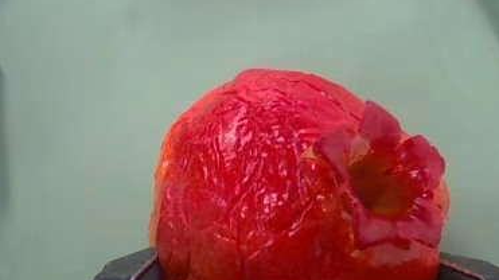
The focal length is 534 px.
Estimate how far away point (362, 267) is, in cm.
7.9
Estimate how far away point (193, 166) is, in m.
0.09
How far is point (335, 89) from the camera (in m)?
0.10
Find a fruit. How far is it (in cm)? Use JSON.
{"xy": [298, 231], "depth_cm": 7.7}
